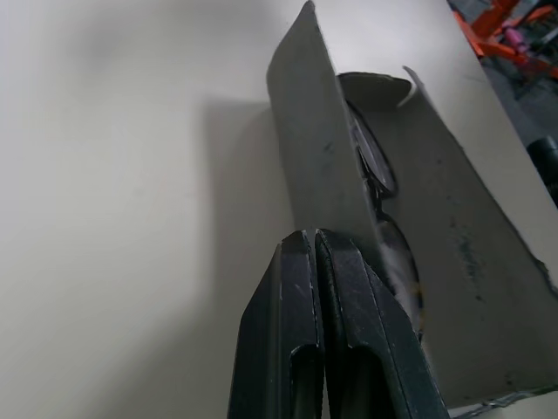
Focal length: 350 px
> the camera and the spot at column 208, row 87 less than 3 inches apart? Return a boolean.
False
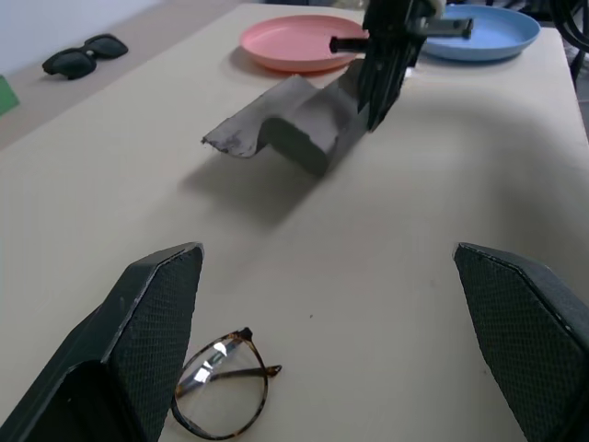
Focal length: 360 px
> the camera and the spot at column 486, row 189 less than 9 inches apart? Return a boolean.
False
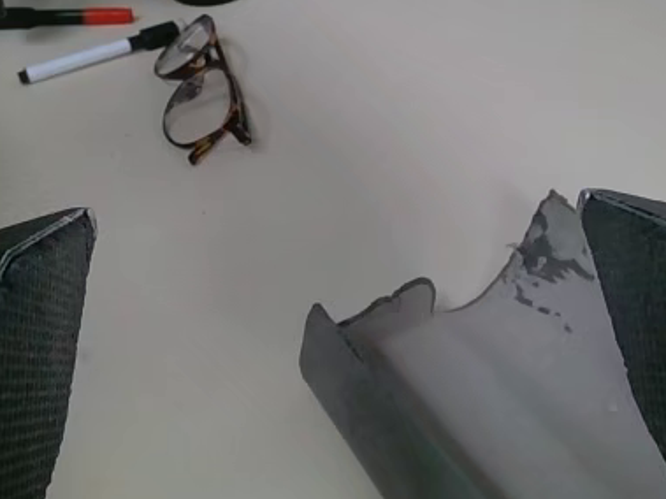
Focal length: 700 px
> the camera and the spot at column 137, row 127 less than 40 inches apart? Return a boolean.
True
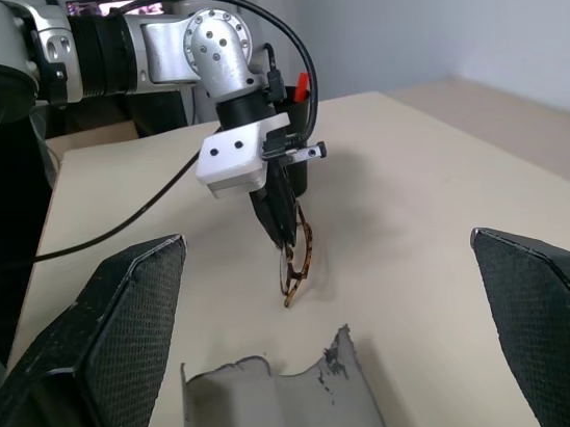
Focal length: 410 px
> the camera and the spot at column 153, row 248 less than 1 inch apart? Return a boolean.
False
